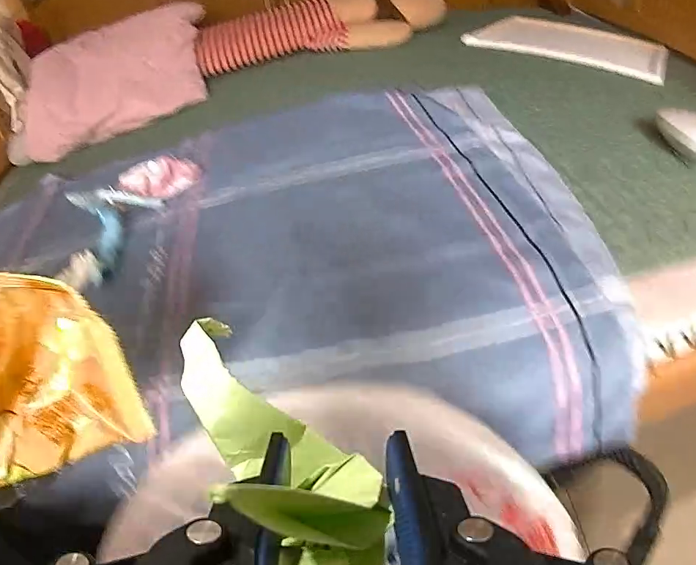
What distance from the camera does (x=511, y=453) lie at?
0.22 meters

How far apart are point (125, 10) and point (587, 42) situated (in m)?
1.46

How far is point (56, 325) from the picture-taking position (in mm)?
173

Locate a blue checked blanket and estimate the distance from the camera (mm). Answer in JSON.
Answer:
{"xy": [371, 246], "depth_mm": 455}

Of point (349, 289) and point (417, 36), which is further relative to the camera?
point (417, 36)

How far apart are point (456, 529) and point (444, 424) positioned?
0.17m

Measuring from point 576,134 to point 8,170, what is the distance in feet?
4.62

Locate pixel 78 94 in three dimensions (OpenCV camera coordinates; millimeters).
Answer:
(-685, -508, 940)

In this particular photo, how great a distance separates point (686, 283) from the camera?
0.36m

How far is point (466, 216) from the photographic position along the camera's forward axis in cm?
46.7

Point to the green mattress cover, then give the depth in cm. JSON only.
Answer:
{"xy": [605, 107], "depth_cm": 66.2}

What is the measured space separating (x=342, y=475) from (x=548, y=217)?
1.340ft

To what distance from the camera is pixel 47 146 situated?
92.5 cm

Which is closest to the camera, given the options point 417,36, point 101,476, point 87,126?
point 101,476

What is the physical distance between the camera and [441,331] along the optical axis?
14.25 inches

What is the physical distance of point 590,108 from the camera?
65.9 cm

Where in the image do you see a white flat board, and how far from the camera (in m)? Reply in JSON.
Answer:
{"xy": [568, 47], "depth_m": 0.940}

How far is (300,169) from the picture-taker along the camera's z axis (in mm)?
605

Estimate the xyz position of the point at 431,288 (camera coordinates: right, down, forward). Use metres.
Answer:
(0.074, 0.005, 0.398)

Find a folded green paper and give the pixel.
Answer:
[305,495]

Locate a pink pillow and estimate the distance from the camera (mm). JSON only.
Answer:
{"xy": [114, 77], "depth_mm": 953}

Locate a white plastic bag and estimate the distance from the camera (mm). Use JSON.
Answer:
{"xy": [495, 465], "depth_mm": 215}

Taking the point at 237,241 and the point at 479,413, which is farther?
the point at 237,241
